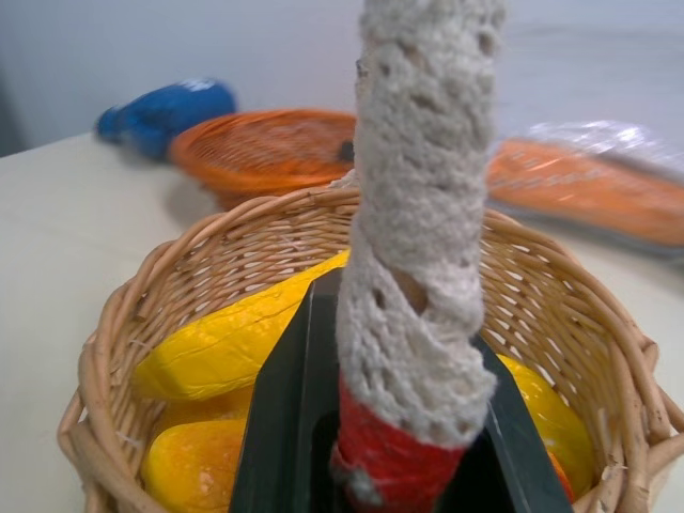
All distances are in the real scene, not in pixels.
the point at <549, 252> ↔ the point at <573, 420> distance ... 8 centimeters
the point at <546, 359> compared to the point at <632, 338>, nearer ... the point at <632, 338>
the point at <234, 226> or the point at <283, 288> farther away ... the point at <234, 226>
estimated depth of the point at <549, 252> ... 21 centimeters
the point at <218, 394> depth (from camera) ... 19 centimeters
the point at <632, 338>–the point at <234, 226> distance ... 20 centimeters
